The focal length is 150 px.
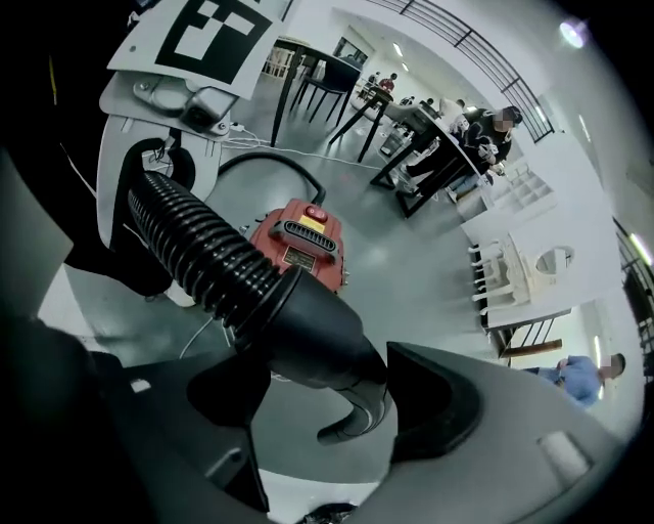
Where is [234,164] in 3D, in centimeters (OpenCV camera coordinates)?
(-58.9, -66.2, 80.0)

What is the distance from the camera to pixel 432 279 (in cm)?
125.2

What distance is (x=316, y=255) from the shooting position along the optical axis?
0.309 metres

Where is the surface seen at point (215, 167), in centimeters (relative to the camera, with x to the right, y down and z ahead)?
(-9.3, -8.4, 10.0)

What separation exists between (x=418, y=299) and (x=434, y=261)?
0.578 m

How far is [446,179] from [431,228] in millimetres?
731

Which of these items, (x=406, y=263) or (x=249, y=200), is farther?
(x=406, y=263)

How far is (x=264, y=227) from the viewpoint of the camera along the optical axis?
0.299 metres

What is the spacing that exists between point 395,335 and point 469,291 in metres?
1.640

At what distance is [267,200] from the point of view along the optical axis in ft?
2.700

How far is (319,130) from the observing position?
53.19 inches

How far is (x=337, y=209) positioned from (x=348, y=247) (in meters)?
0.289

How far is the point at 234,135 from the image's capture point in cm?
86.9

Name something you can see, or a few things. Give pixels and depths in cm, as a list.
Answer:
- vacuum cleaner (301, 242): 27.9 cm

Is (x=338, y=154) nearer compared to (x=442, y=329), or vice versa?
(x=442, y=329)

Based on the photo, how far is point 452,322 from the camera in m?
1.204

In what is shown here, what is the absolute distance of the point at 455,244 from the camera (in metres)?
1.836

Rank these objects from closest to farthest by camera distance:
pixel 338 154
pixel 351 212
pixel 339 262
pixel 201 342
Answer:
1. pixel 339 262
2. pixel 201 342
3. pixel 351 212
4. pixel 338 154
